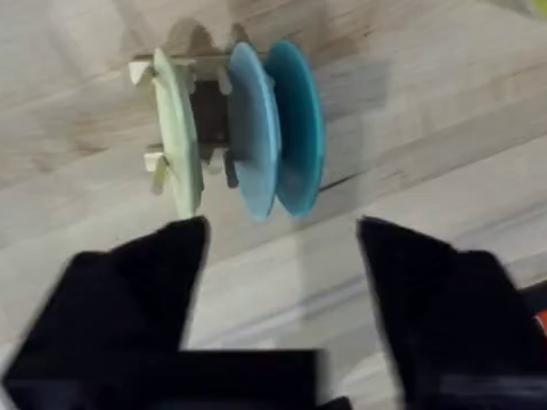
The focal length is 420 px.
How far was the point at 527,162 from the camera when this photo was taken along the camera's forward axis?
40.0 cm

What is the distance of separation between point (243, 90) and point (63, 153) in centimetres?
16.0

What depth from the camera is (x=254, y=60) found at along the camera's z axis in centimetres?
23.3

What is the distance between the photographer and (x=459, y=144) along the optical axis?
1.242 ft

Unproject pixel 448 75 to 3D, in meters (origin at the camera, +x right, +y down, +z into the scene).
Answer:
(0.147, -0.109, 0.347)

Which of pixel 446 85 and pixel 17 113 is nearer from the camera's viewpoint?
pixel 17 113

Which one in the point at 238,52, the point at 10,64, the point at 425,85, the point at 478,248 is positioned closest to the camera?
the point at 238,52

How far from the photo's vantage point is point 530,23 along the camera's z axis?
337mm

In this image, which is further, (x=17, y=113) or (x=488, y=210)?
(x=488, y=210)

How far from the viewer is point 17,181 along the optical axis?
1.086ft

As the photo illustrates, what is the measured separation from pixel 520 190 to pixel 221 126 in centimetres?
30.3

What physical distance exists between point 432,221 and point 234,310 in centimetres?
21.8

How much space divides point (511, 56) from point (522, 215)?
169mm

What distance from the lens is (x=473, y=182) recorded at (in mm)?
400

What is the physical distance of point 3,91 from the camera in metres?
0.30

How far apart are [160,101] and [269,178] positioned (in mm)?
116

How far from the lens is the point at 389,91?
0.34 m

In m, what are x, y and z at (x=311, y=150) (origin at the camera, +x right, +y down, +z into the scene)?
(0.022, -0.031, 0.236)

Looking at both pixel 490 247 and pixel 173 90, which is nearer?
pixel 173 90

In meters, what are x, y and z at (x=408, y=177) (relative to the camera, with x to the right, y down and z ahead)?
(0.126, -0.026, 0.386)

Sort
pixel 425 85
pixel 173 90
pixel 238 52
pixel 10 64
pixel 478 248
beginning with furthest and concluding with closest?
pixel 478 248, pixel 425 85, pixel 10 64, pixel 238 52, pixel 173 90

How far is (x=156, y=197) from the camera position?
0.36 metres

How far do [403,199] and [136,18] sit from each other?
27.5 centimetres
